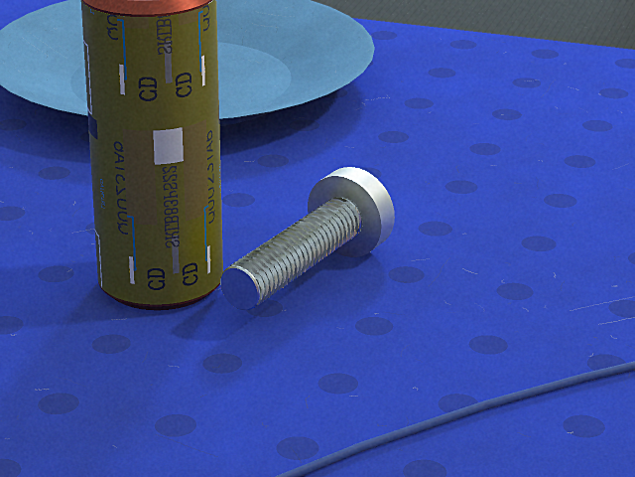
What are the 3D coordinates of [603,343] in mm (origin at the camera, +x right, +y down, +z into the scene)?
(115, 42, 710)

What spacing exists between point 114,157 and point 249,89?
0.250m

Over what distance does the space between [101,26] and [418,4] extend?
9.511 feet

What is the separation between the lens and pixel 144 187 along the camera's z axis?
70.4 cm

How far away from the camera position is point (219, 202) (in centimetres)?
73.2

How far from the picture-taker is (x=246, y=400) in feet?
2.198

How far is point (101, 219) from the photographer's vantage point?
72.3 cm

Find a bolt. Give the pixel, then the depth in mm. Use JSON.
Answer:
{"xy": [328, 228], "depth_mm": 746}

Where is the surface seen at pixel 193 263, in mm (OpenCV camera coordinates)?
(-51, 10, 725)

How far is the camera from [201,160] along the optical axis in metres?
0.709

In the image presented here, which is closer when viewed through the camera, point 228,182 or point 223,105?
point 228,182

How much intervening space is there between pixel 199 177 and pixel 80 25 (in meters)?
0.323

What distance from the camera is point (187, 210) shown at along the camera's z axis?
713 millimetres

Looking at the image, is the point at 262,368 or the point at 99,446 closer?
the point at 99,446

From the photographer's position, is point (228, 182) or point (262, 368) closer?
point (262, 368)

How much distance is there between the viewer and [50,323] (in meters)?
0.724

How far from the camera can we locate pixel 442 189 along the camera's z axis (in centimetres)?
84.1

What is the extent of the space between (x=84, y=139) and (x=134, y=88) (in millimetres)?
214
